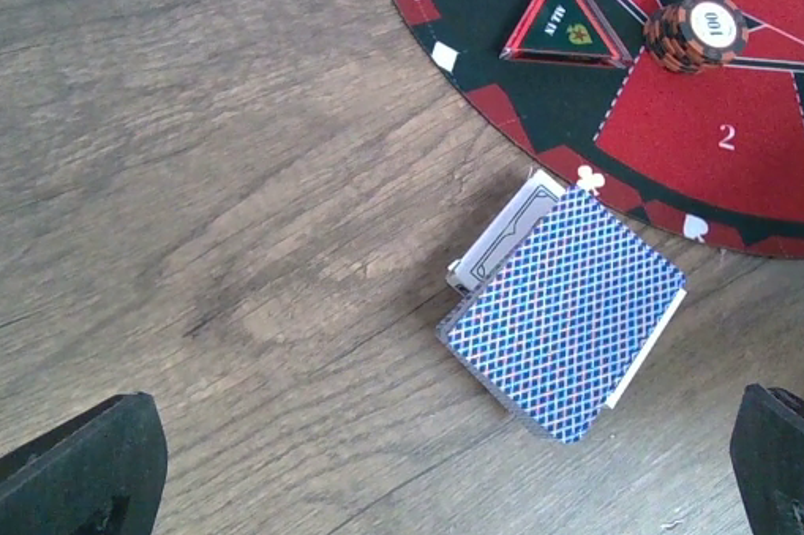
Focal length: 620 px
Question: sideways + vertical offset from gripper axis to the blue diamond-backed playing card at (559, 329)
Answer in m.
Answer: 0.04 metres to the right; 0.08 metres down

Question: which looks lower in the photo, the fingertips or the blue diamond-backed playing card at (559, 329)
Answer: The fingertips

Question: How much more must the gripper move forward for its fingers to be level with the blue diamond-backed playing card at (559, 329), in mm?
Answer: Around 130 millimetres

